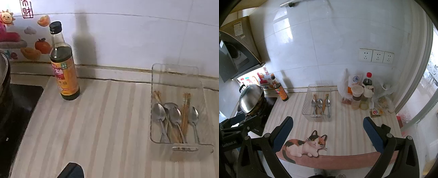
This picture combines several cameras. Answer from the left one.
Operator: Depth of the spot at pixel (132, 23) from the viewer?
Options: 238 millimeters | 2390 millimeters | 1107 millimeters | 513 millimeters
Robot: 513 millimeters
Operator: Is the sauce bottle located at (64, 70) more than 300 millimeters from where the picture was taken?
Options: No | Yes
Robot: Yes
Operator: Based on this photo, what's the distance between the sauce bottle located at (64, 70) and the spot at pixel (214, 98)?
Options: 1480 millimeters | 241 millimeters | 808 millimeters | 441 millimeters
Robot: 441 millimeters
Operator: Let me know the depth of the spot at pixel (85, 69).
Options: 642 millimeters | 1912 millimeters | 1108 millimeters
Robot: 642 millimeters
